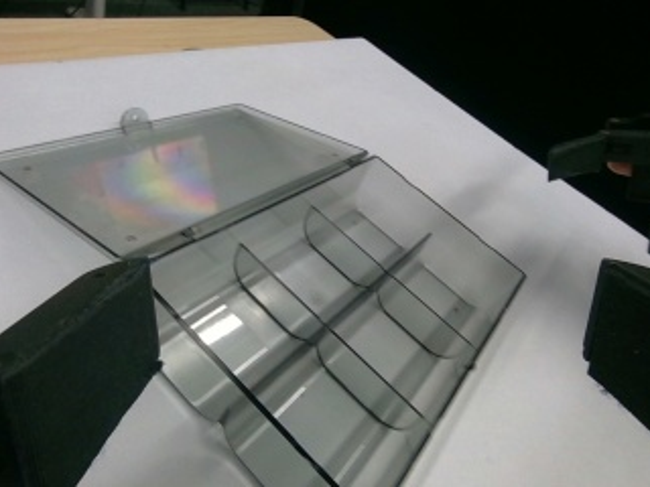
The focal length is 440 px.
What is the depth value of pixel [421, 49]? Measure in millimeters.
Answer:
About 1109 mm.
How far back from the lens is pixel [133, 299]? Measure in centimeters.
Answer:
About 7.6 cm.
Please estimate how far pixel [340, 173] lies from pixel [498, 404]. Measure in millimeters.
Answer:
About 162 mm.
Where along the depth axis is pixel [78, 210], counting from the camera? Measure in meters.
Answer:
About 0.229 m.
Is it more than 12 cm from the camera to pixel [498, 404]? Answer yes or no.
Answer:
Yes.
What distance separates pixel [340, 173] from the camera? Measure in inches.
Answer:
About 10.4 in.
